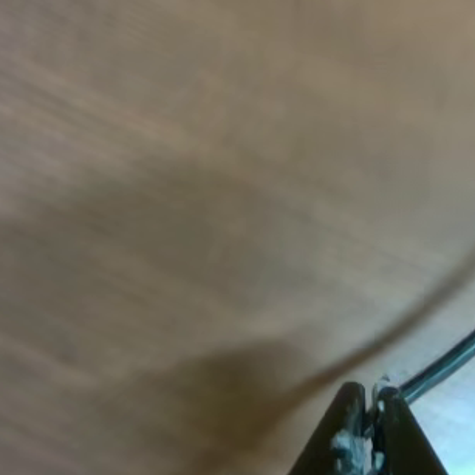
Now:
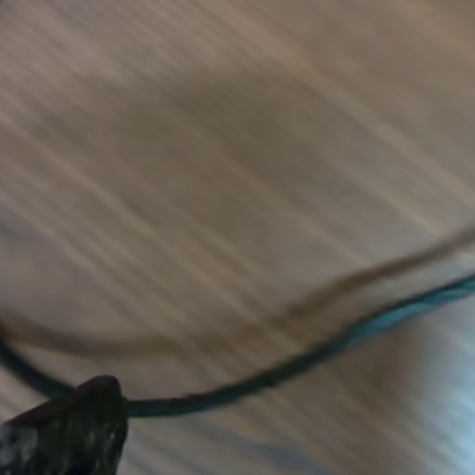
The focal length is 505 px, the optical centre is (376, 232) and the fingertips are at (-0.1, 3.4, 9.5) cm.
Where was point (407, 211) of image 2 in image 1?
[365, 288]
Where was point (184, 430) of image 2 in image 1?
out of view
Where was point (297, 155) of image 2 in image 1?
[233, 255]
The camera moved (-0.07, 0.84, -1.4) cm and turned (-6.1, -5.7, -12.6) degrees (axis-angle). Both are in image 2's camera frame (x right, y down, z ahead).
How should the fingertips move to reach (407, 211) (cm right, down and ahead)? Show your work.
Match in image 1: (365, 288)
Lens distortion: small
Corrected for the turn = (365, 288) rotated by (6.1, 5.7, 12.6) degrees = (409, 236)
Shift in y = 236 - 211 = 25 px
Pixels from centre = 236 - 232 = 4 px
Depth = (focal length * move down - pixels from centre * move ahead) / shift = (505 * 0.84 - 4 * (-1.4)) / 25 = (424.2 - (-5.6)) / 25 = 429.8 / 25 = 17.2 cm
Right of the camera = (x - centre x) * depth / focal length = (407 - 376) * 17.2 / 505 = 1.1 cm
Down from the camera = (y - centre y) * depth / focal length = (211 - 232) * 17.2 / 505 = -0.7 cm
From the fingertips = (right, down, depth) - fingertips = (1.1, -0.7, 17.2) - (-0.1, 3.4, 9.5) = (1.2, -4.1, 7.7) cm
Between the fingers? no
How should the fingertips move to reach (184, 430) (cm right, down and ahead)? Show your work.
Match in image 1: out of view, so can't triangulate
Estimated depth ~ 14.6 cm
Right of the camera = (x - centre x) * depth / focal length = (184 - 376) * 14.6 / 505 = -5.6 cm
Down from the camera = (y - centre y) * depth / focal length = (430 - 232) * 14.6 / 505 = 5.7 cm
From the fingertips = (right, down, depth) - fingertips = (-5.6, 5.7, 14.6) - (-0.1, 3.4, 9.5) = (-5.5, 2.3, 5.1) cm
Between the fingers? no
